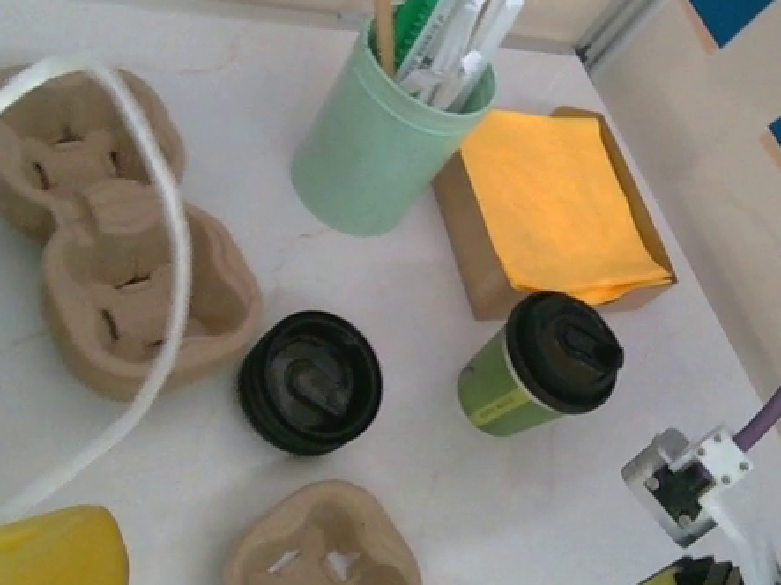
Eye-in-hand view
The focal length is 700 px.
Q1. Which way, leftward or rightward in the camera's view, must the loose lid be slid to knock into the coffee?
A1. rightward

Q2. Supposing the image were spun a quarter turn twice, would the loose lid lie to the left or right of the coffee?
A2. right

